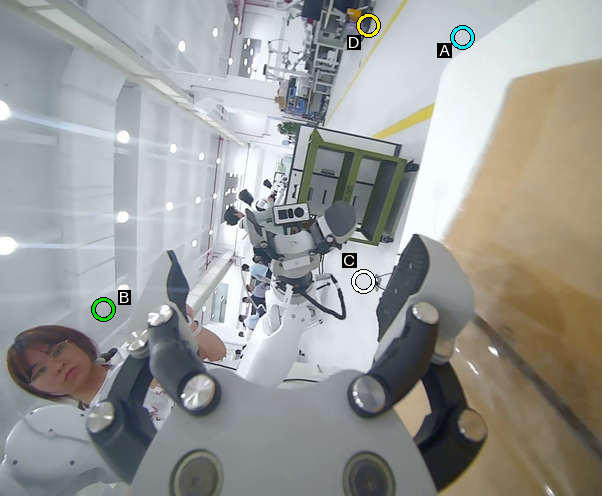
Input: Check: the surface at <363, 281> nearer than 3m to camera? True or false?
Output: true
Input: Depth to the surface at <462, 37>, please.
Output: approx. 1.15m
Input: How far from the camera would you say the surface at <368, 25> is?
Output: approx. 2.77m
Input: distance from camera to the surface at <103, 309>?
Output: approx. 3.99m
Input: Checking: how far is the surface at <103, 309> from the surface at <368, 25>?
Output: approx. 6.25m
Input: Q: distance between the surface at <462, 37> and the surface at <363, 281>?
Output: approx. 1.91m
